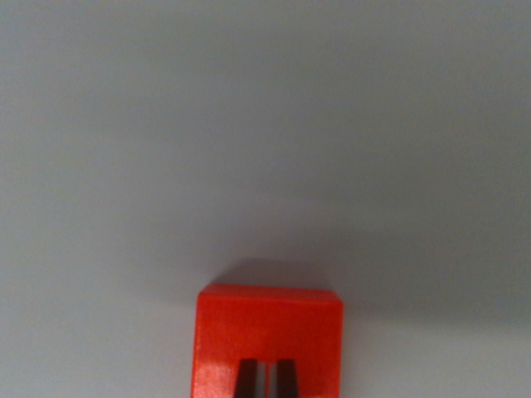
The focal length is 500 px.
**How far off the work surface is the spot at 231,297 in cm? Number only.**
2.2

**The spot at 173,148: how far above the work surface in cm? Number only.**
0.0

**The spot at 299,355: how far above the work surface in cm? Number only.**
2.3

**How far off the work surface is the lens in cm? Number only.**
17.3

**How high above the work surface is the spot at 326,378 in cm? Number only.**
2.3

